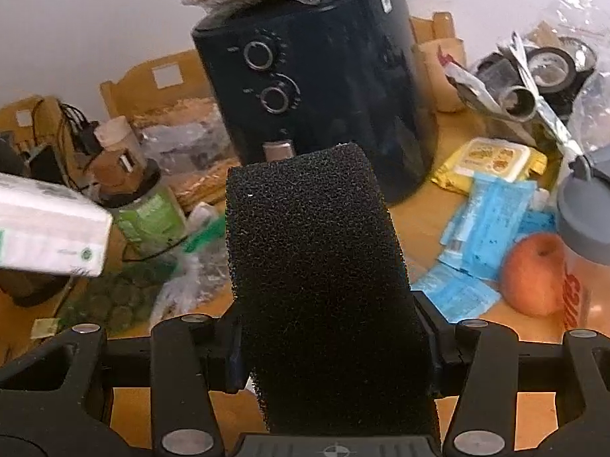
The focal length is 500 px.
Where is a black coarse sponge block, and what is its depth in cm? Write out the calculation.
Location: (336, 344)
Endpoints: (242, 324), (409, 288)
Size in pixels = sqrt((409 - 242)**2 + (324 - 288)**2) = 171 px
Physical size ~ 4.1 cm
Depth = focal length * physical size / size in pixels = 500 * 4.1 / 171 = 12.0 cm
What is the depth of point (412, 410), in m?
0.111
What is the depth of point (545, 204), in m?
0.508
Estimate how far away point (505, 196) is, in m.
0.507
